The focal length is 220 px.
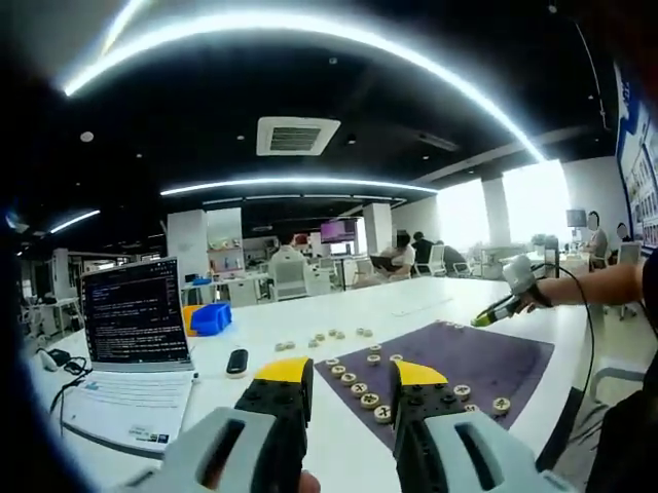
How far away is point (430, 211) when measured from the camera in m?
5.93

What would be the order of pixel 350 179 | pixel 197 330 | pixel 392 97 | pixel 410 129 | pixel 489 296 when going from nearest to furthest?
1. pixel 197 330
2. pixel 489 296
3. pixel 392 97
4. pixel 410 129
5. pixel 350 179

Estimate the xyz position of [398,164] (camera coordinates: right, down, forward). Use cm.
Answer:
(111.6, -208.3, 409.0)

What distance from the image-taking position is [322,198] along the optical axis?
576.1 cm

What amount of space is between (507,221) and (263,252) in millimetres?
6113

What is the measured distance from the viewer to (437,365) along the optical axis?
1.170 ft

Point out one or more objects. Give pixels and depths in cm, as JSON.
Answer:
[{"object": "white worktop", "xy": [298, 334], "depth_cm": 61.8}]

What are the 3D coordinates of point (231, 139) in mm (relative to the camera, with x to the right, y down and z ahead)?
(-1494, -1665, 2236)

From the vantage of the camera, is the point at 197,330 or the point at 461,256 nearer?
the point at 197,330

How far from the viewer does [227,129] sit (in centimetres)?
201.0

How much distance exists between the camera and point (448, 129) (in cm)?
267.9

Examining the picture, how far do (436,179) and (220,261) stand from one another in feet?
17.13

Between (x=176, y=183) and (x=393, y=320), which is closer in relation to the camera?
(x=393, y=320)

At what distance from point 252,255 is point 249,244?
295mm

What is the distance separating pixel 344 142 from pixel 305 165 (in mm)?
983

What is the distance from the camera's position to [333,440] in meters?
0.21

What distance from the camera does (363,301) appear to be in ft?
3.18

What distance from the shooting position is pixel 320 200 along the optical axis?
5.82m
